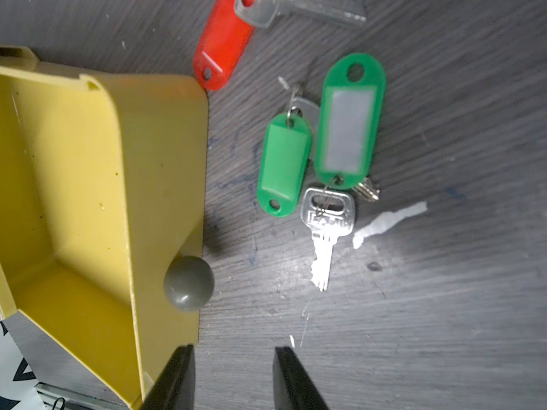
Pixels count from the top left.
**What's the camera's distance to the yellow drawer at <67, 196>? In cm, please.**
22.5

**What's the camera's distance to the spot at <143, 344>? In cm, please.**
14.4

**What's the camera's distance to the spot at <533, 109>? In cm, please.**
9.3

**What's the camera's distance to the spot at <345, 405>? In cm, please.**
17.1

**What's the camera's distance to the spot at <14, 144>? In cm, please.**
20.6

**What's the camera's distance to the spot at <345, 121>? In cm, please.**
11.1

